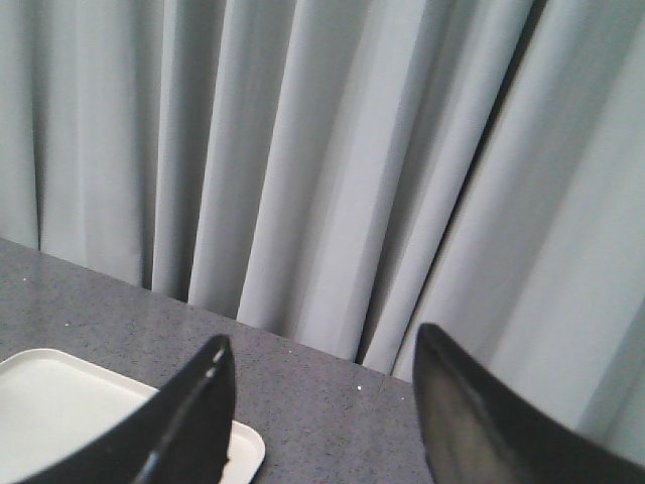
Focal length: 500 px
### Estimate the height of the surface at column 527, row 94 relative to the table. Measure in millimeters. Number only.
395

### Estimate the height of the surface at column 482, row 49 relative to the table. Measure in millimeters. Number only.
431

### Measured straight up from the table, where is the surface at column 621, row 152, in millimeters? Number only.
356

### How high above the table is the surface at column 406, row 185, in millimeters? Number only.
256

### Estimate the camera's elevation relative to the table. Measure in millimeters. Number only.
388

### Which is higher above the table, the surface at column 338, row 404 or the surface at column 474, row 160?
surface at column 474, row 160

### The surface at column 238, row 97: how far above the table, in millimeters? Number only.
315

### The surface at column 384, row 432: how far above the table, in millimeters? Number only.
0

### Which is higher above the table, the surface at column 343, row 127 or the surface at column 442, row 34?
surface at column 442, row 34

